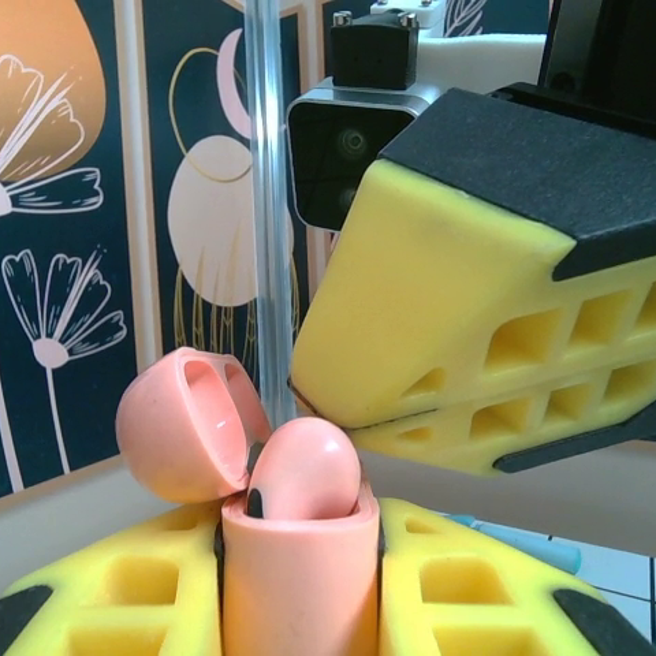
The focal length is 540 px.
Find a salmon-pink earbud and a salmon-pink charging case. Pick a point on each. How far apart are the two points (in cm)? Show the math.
Salmon-pink earbud: pixel (309, 472), depth ≈ 7.3 cm
Salmon-pink charging case: pixel (299, 581), depth ≈ 6.6 cm
Gap in the image plane ≈ 1.2 cm
Depth gap = 7.3 - 6.6 = 0.7 cm
Straight-line distance = √(gap in the image plane² + depth gap²) = √(1.2² + 0.7²) = 1.4 cm
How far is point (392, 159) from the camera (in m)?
0.08
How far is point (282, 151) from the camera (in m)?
0.85
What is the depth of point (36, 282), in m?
0.55
